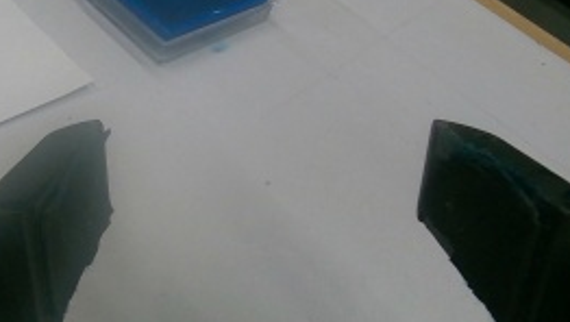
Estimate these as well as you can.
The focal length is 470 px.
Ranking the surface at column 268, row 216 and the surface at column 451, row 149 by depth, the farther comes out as the surface at column 268, row 216.
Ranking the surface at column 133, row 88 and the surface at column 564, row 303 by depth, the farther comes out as the surface at column 133, row 88.
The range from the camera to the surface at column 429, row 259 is 20.7 cm.
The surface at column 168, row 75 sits 21.4 cm from the camera.
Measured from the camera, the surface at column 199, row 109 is 20.8 cm away.
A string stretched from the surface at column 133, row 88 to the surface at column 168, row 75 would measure 2.0 cm.
